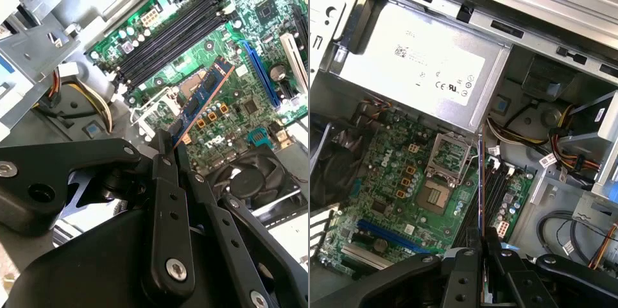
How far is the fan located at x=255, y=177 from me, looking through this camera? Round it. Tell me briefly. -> Estimated at 30 cm.
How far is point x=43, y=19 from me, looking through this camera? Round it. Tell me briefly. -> Estimated at 26 cm.
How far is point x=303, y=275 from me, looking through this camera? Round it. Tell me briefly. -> Estimated at 8 cm.
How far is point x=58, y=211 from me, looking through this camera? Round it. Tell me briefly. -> Estimated at 7 cm.
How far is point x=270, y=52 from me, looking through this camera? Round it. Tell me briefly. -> Estimated at 31 cm.
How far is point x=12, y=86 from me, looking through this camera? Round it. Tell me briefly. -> Estimated at 18 cm.
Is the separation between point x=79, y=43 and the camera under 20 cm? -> Nope
